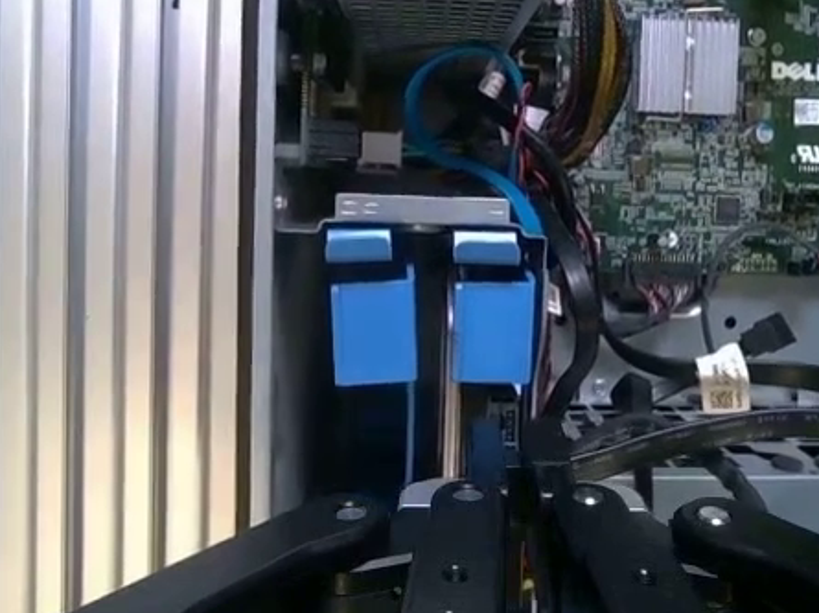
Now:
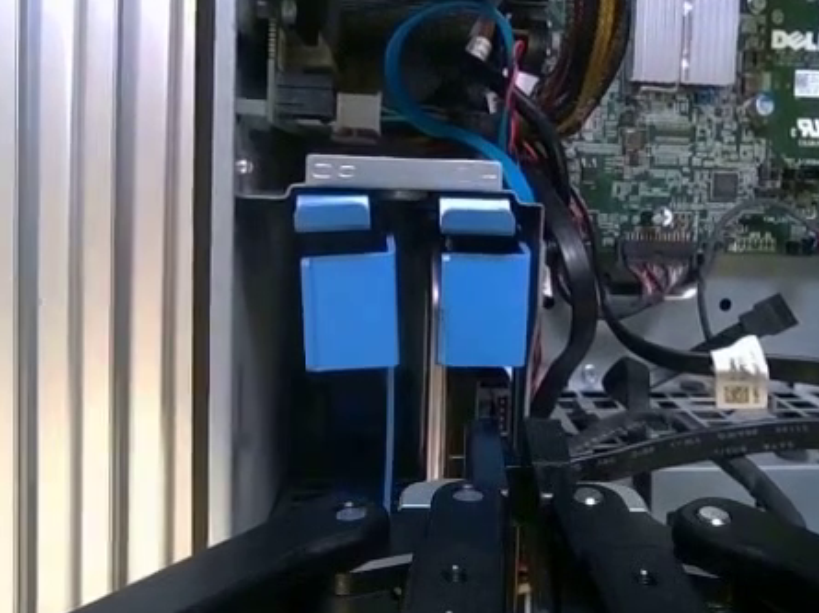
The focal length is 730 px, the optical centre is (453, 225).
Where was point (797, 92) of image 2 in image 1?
[797, 121]
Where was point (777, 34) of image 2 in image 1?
[777, 65]
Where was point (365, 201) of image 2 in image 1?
[387, 235]
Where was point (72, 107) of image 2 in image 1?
[118, 138]
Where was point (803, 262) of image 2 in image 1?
[804, 282]
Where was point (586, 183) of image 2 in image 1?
[595, 207]
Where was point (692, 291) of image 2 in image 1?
[697, 310]
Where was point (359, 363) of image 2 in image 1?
[382, 378]
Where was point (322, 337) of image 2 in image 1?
[349, 356]
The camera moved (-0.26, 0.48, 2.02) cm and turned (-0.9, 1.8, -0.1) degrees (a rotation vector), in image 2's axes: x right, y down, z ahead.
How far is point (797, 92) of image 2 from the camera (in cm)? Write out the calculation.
Match in image 1: (797, 121)
Lens distortion: small
Corrected for the turn = (797, 121) rotated by (0.9, -1.8, 0.1) degrees = (770, 111)
Disparity in x = 770 - 797 = -27 px
Pixels from centre = 770 - 453 = 317 px
Depth = (focal length × move right - pixels from centre × move ahead) / disparity = (730 × (-0.26) - 317 × 2.02) / (-27) = (-189.8 - 640.34) / (-27) = -830.14 / (-27) = 30.7 cm
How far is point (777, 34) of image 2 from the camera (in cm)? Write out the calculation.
Match in image 1: (777, 65)
Lens distortion: small
Corrected for the turn = (777, 65) rotated by (0.9, -1.8, 0.1) degrees = (751, 56)
Disparity in x = 751 - 777 = -26 px
Pixels from centre = 751 - 453 = 298 px
Depth = (focal length × move right - pixels from centre × move ahead) / disparity = (730 × (-0.26) - 298 × 2.02) / (-26) = (-189.8 - 601.96) / (-26) = -791.76 / (-26) = 30.5 cm
